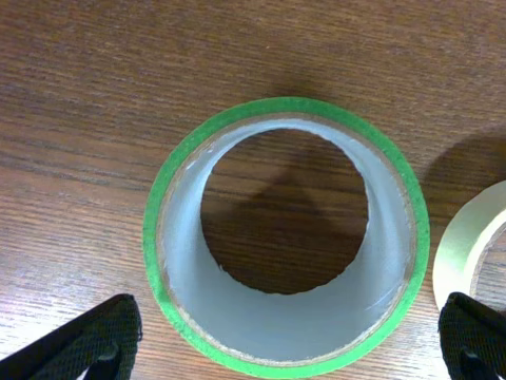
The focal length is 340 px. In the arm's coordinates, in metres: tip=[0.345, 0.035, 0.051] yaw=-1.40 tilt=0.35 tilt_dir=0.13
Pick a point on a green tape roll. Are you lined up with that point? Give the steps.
Green tape roll: at (275, 336)
Spot straight below the gripper: (292, 250)
Offset right in the image ~ -0.007 m
Offset up in the image ~ -0.021 m
Image right, in the arm's axes = (cos(yaw), sin(yaw)) = (cos(-1.40), sin(-1.40)) = (0.170, -0.985)
Image up, in the arm's axes = (-sin(yaw), cos(yaw)) = (0.985, 0.170)
Move = offset right * image right + offset up * image up = -0.007 * (0.170, -0.985) + (-0.021) * (0.985, 0.170) = (-0.022, 0.003) m
New position = tip + move = (0.345, 0.035) + (-0.022, 0.003) = (0.323, 0.038) m
Length of the move = sqrt((-0.022)**2 + 0.003**2) = 0.022 m
Lined up (within 0.02 m)? 0.022 >= 0.02, so no
